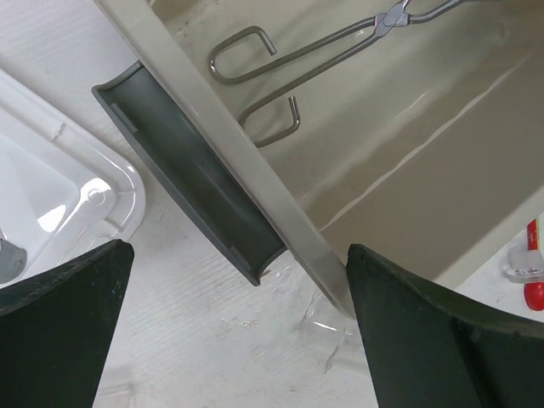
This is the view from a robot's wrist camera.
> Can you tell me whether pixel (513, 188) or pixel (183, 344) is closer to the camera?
pixel (513, 188)
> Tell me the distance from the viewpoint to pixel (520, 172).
16.9 centimeters
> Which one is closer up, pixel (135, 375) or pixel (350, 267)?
pixel (350, 267)
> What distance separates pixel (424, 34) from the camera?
30.2 centimeters
